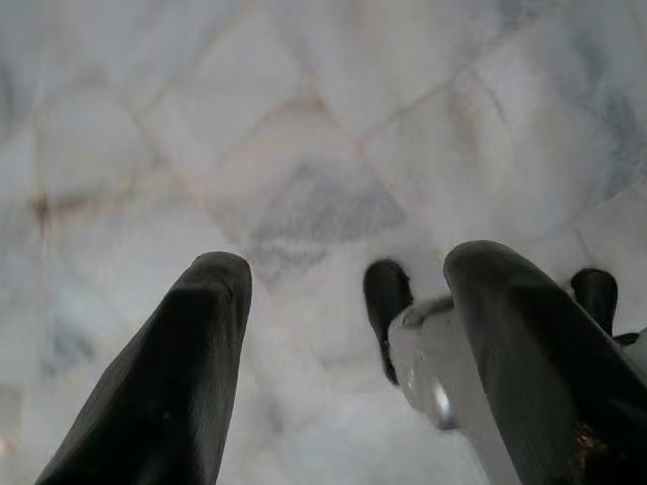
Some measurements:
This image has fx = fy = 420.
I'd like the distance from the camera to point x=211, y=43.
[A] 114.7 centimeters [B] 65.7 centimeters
B
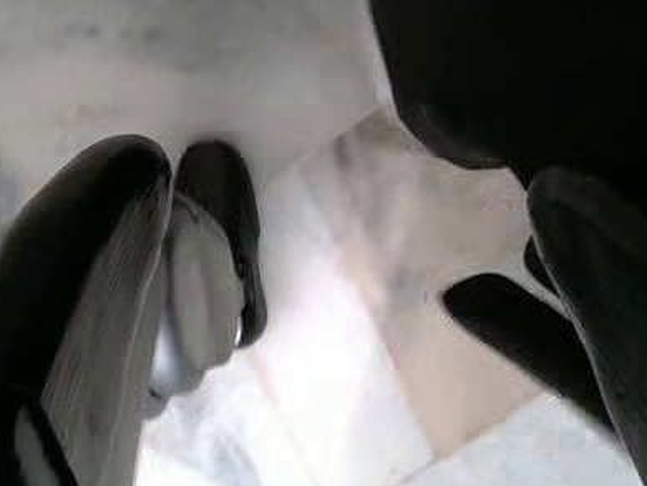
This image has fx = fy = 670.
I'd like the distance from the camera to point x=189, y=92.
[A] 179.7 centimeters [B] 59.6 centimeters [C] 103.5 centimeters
B
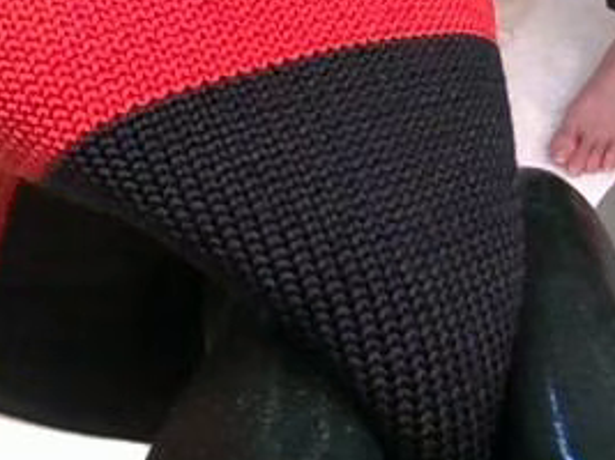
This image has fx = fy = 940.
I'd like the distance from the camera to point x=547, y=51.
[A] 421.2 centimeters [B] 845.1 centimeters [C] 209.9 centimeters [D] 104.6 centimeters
D
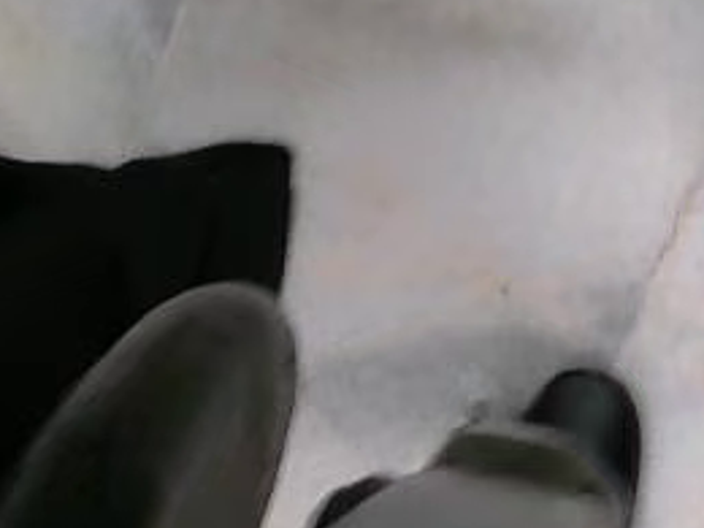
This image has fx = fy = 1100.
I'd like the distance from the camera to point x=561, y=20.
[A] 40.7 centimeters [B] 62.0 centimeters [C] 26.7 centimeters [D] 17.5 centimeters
B
